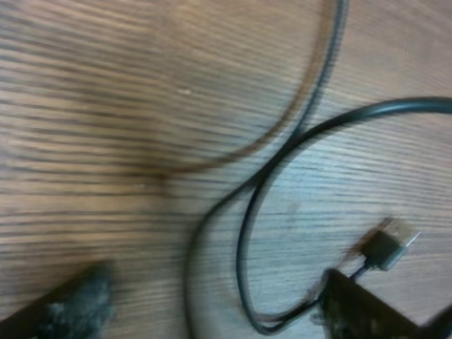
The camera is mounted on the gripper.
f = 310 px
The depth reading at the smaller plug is 0.157 m.
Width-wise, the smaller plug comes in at 0.017 m.
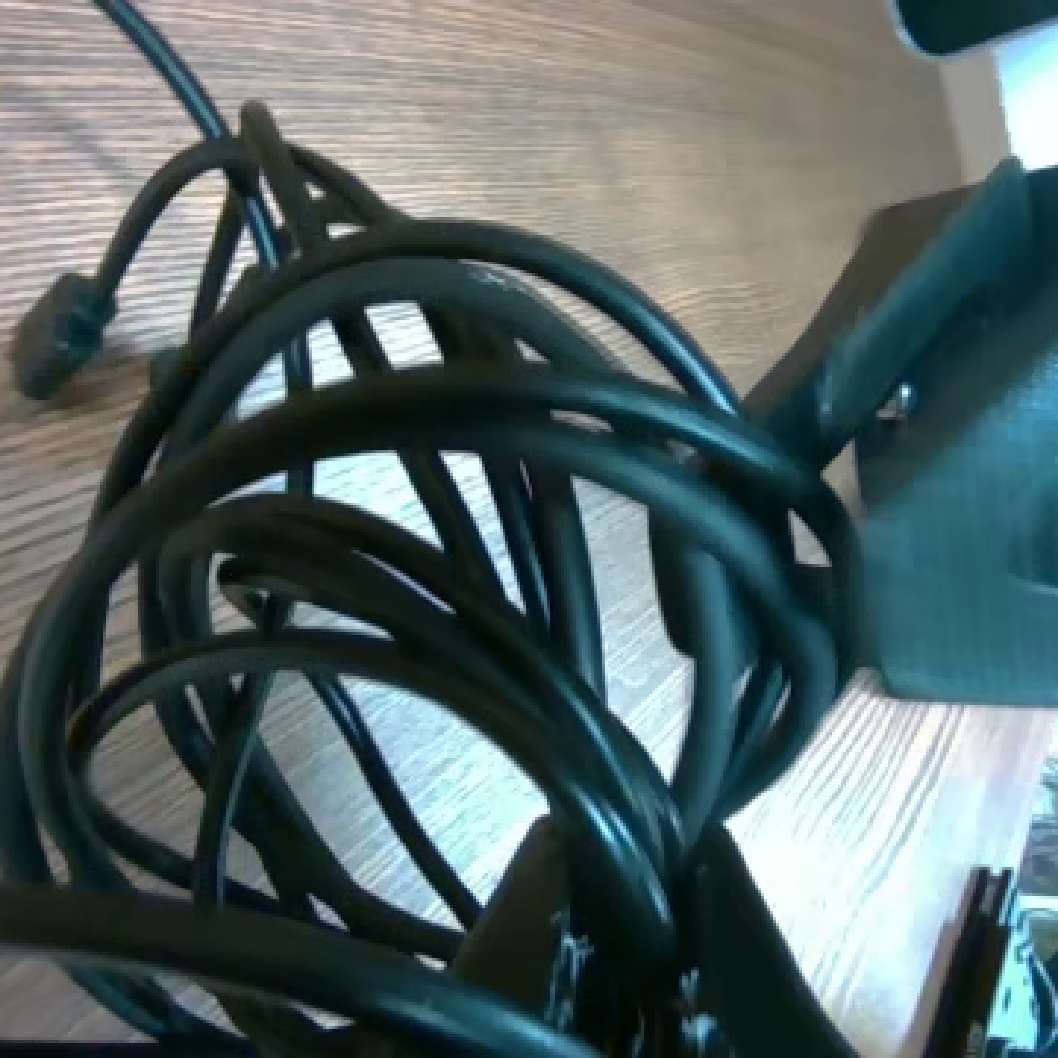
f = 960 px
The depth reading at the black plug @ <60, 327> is 0.162 m.
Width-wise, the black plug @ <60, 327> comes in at 0.013 m.
